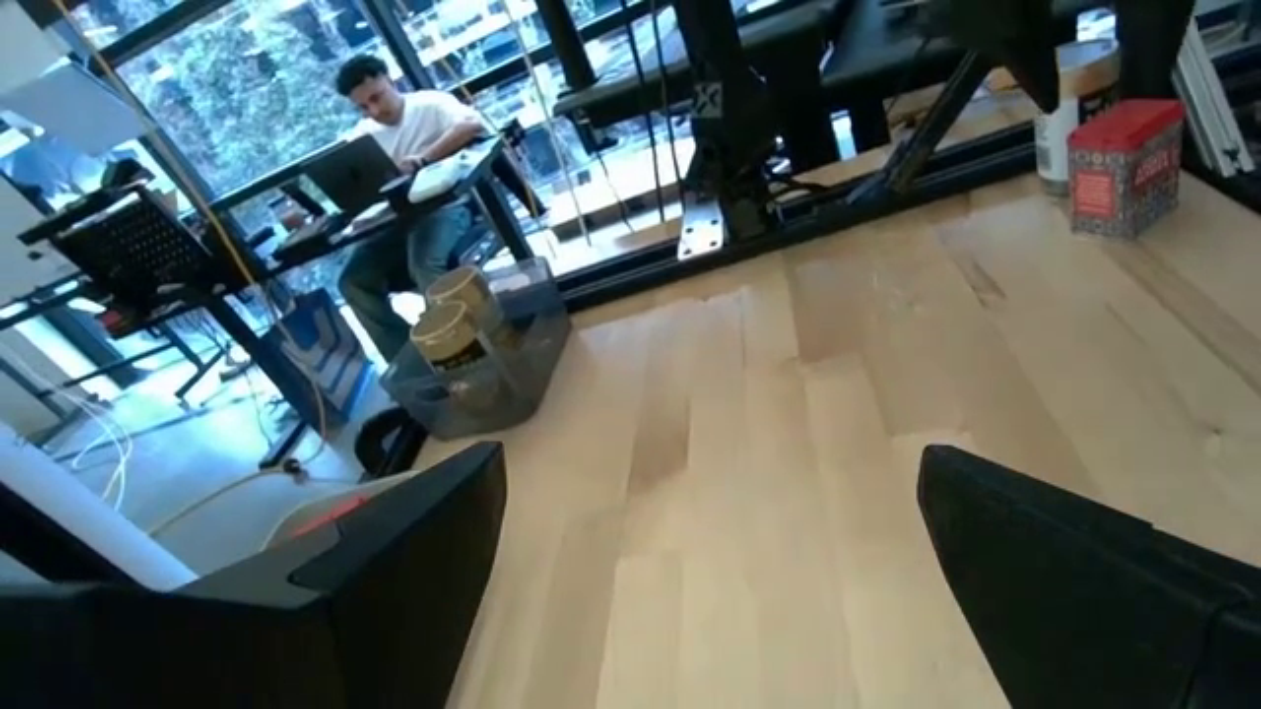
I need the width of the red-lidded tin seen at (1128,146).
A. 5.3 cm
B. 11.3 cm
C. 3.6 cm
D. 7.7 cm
D
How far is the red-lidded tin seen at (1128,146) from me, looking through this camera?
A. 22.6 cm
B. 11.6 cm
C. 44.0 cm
C
